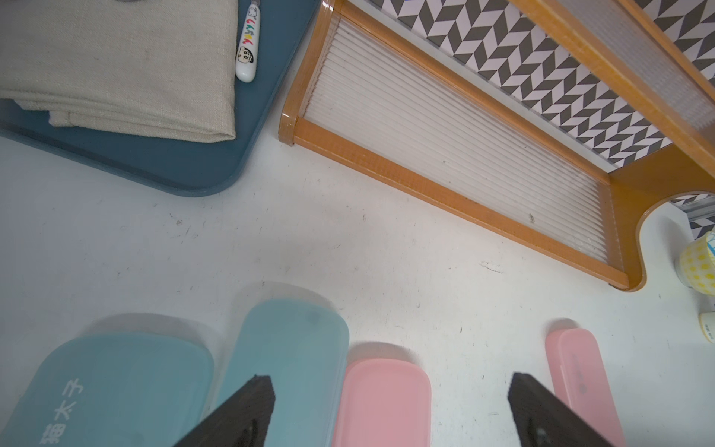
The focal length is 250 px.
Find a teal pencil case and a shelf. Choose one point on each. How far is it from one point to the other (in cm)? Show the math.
Teal pencil case: at (294, 348), depth ~ 18.8 cm
Shelf: at (444, 127), depth ~ 32.9 cm
Offset across the image ~ 26.3 cm
Depth offset = 32.9 - 18.8 = 14.1 cm
Straight-line distance = sqrt(offset across the image**2 + depth offset**2) = sqrt(26.3**2 + 14.1**2) = 29.8 cm
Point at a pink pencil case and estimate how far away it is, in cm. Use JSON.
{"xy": [387, 402], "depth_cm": 20.6}
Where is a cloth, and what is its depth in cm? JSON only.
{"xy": [116, 70], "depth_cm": 18.0}
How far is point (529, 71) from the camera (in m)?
0.411
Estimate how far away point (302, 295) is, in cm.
20.8
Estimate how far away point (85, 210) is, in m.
0.169
